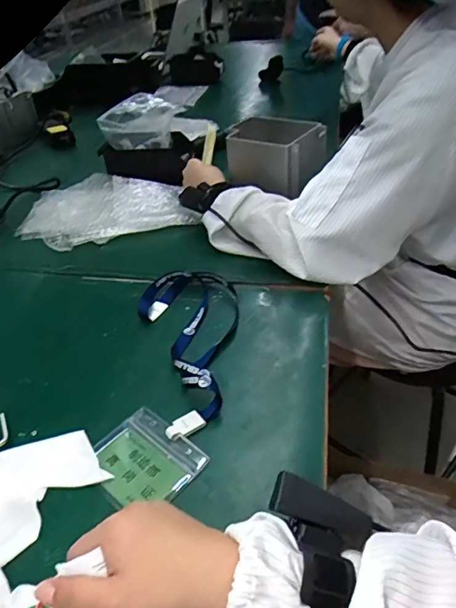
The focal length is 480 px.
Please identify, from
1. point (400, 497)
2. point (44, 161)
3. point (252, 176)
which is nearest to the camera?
point (252, 176)

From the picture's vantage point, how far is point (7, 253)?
755 mm

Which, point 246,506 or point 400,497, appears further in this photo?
point 400,497

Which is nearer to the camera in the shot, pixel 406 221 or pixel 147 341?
pixel 147 341

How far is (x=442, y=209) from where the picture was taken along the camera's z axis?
0.657 metres

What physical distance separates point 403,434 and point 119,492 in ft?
3.375

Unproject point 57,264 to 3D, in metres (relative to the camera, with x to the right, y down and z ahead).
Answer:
(-0.255, -0.059, 0.722)

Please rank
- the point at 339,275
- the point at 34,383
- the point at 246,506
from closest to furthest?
the point at 246,506
the point at 34,383
the point at 339,275

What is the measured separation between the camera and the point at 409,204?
2.069 feet

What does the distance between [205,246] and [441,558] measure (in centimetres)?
49.9

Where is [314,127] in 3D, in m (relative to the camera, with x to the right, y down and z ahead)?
(0.147, -0.299, 0.818)

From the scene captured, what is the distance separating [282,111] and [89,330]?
102.8 cm

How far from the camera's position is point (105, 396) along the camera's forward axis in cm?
51.6

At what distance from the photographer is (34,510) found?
0.413 metres

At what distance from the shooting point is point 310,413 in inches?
18.72

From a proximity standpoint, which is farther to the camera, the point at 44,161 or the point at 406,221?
the point at 44,161

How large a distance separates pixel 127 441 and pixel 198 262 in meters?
0.303

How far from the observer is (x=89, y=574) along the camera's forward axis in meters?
0.303

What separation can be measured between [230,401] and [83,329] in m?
0.220

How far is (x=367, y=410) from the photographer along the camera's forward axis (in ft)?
4.189

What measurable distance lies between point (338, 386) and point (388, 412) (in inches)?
5.75

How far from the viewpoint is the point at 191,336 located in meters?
0.576

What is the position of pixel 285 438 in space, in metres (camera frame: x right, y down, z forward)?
(0.054, 0.126, 0.451)
